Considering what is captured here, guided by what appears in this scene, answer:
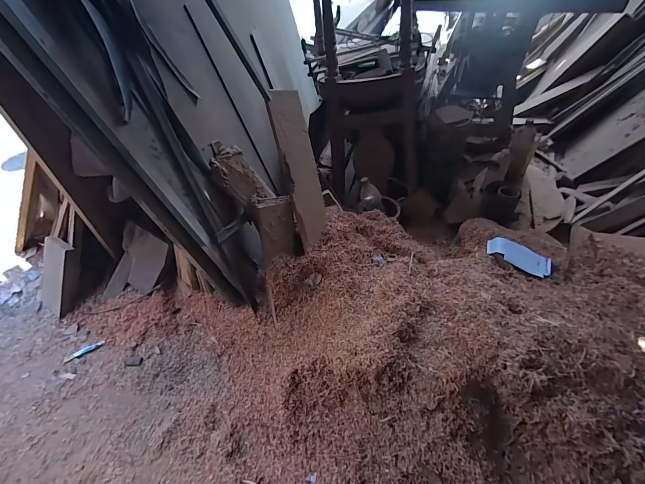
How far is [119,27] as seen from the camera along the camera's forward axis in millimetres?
635

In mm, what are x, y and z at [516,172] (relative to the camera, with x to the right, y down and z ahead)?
(970, -348, 1551)

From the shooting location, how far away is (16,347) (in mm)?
1305

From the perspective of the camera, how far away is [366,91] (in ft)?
4.530

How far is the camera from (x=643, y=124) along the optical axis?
5.360ft

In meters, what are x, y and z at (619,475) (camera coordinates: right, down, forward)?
(0.685, 0.537, 0.713)

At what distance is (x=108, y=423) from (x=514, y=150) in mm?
2049

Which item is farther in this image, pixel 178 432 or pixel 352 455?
pixel 178 432

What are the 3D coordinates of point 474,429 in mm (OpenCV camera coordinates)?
(380, 467, 772)

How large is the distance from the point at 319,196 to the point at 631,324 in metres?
1.032

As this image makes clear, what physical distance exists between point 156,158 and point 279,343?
0.681 meters

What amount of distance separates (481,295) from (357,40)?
133.0 cm

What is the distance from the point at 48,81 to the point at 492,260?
126.8 cm

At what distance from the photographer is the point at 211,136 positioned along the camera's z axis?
944 mm

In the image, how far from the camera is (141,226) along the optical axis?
50.62 inches

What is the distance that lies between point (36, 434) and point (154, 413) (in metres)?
0.404

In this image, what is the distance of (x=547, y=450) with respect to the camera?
2.483 ft

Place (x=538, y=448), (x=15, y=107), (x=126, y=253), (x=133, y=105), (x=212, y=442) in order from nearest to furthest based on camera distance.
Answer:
(x=133, y=105)
(x=538, y=448)
(x=15, y=107)
(x=212, y=442)
(x=126, y=253)

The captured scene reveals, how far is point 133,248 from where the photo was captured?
134.7 cm

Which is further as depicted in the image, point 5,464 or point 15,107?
point 5,464

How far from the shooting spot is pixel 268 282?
103.1 cm

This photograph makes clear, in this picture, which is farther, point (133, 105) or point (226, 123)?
point (226, 123)

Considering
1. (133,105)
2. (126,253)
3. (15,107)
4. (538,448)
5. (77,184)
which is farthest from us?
(126,253)
